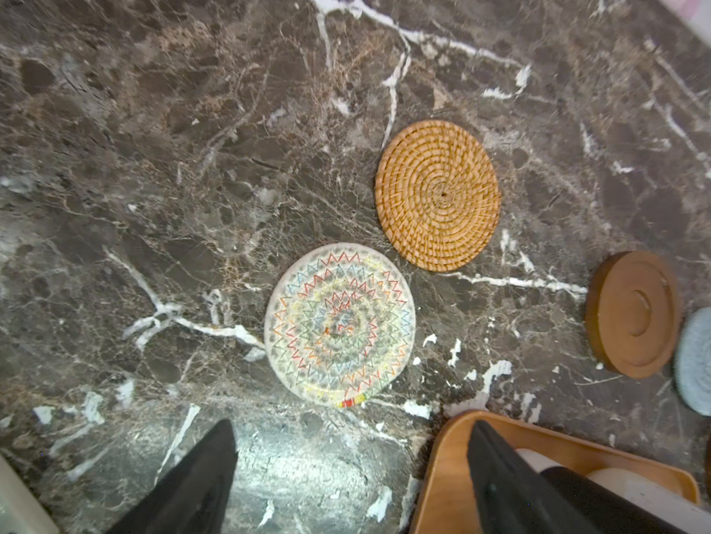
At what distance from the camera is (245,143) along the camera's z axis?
0.627 ft

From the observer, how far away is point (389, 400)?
0.723 feet

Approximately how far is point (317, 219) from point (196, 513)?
15.9 centimetres

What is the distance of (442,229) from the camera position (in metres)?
0.227

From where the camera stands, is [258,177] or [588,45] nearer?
[258,177]

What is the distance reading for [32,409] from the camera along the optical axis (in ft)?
0.522

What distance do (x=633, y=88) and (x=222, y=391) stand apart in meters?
0.438

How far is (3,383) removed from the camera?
0.156 m

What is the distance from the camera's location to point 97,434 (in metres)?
0.168

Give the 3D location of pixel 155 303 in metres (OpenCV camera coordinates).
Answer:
(-0.120, 0.020, 0.176)

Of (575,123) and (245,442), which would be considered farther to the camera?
(575,123)

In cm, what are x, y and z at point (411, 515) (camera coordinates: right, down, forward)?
(4.2, 17.4, 22.4)

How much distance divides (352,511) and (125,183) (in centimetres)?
24.9

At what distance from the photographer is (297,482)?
0.201 meters

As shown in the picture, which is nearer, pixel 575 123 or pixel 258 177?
pixel 258 177

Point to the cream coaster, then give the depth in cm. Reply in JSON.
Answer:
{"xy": [340, 323], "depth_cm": 20.3}

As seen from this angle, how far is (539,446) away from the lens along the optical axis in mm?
254

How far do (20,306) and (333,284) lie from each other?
0.172 m
